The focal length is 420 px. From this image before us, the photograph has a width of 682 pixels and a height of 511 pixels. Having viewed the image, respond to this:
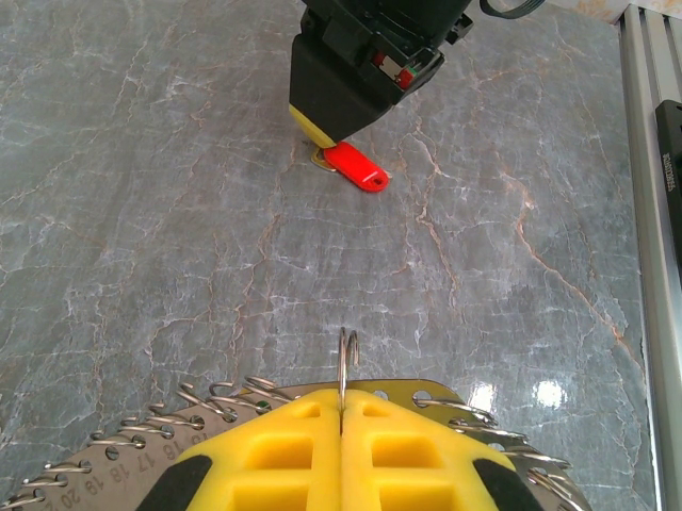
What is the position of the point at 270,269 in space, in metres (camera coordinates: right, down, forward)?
(-0.035, 0.007, 0.223)

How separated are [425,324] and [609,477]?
107 millimetres

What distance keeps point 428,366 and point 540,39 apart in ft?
1.251

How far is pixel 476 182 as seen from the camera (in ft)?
0.942

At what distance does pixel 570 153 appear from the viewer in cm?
32.3

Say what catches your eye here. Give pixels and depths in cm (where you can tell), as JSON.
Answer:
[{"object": "table", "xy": [160, 234], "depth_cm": 22.3}, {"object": "numbered plate", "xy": [75, 484], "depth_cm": 11.7}, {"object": "red key", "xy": [358, 170], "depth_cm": 26.4}, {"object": "keyring", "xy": [346, 360]}]

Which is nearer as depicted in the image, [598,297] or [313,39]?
[313,39]

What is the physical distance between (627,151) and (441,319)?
0.243 meters

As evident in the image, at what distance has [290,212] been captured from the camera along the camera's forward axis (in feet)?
0.808

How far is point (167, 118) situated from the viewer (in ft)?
0.892

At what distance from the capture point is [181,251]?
22.0 cm

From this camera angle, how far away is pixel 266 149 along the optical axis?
27.1 cm

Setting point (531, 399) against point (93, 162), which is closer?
point (531, 399)

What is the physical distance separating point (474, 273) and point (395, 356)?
0.243 ft

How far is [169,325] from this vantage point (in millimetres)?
197

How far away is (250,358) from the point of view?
0.641 feet

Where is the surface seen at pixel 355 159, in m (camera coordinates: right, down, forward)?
(0.012, -0.062, 0.267)

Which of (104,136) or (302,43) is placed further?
(104,136)
